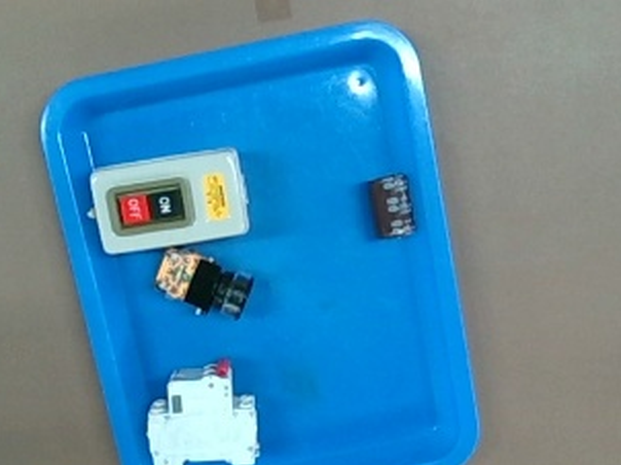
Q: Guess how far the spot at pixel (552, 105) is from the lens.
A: 59.3 centimetres.
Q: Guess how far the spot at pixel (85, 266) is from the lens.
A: 55.3 centimetres.
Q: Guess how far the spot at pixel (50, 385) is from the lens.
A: 58.7 centimetres.
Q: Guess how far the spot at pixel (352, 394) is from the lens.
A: 60.4 centimetres.
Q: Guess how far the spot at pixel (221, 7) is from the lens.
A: 56.9 centimetres.
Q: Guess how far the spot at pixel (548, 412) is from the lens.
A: 61.7 centimetres.
